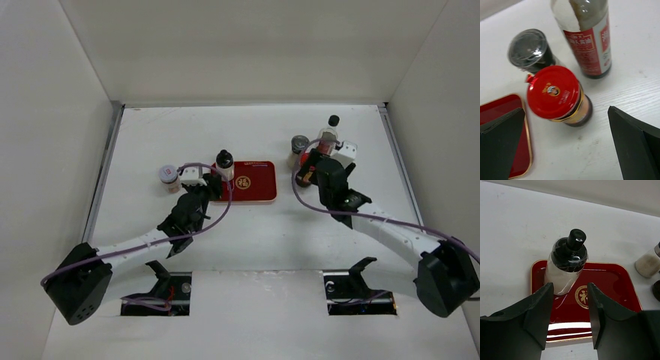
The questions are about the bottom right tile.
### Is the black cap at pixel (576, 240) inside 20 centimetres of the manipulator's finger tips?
yes

